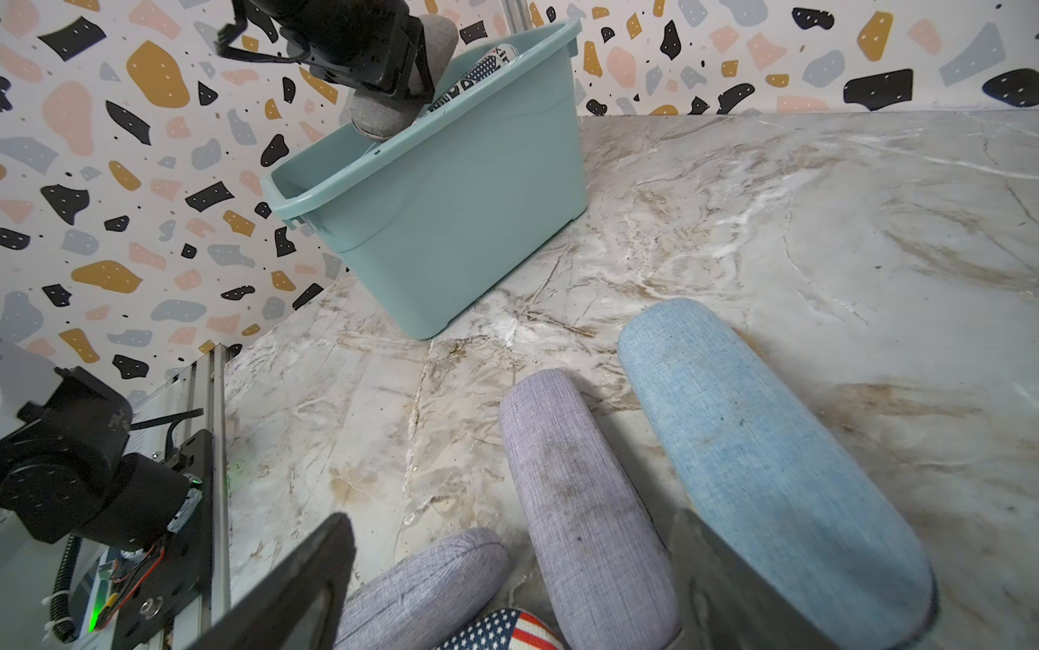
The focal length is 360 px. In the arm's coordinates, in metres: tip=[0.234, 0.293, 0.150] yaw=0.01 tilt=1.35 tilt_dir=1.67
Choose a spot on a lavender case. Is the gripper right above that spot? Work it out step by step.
Lavender case: at (585, 495)
Going straight down, the gripper lands at: (595, 633)
Gap right in the picture: about 0.005 m, after correcting for the viewing angle (in raw pixels, the point is left of the landing spot)
Gap up in the picture: about 0.053 m
Picture right, in the arm's axes = (cos(yaw), sin(yaw)) = (cos(0.01), sin(0.01)) = (1.000, 0.010)
Picture up, in the arm's axes = (-sin(yaw), cos(yaw)) = (-0.010, 1.000)
Move = gap right * picture right + gap up * picture up = 0.005 * (1.000, 0.010) + 0.053 * (-0.010, 1.000) = (0.004, 0.053) m
New position = tip + move = (0.234, 0.293) + (0.004, 0.053) = (0.238, 0.346) m
Length of the move = sqrt(0.004^2 + 0.053^2) = 0.053 m
Lined up (within 0.02 m)? 0.053 >= 0.02, so no
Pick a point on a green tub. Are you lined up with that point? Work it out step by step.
Green tub: at (449, 225)
Going straight down, the gripper lands at: (595, 633)
Gap right in the picture: about -0.076 m
Gap up in the picture: about 0.273 m
Picture right, in the arm's axes = (cos(yaw), sin(yaw)) = (cos(0.01), sin(0.01)) = (1.000, 0.010)
Picture up, in the arm's axes = (-sin(yaw), cos(yaw)) = (-0.010, 1.000)
Move = gap right * picture right + gap up * picture up = -0.076 * (1.000, 0.010) + 0.273 * (-0.010, 1.000) = (-0.079, 0.272) m
New position = tip + move = (0.234, 0.293) + (-0.079, 0.272) = (0.155, 0.565) m
Length of the move = sqrt((-0.079)^2 + 0.272^2) = 0.283 m
Lined up (within 0.02 m)? 0.283 >= 0.02, so no
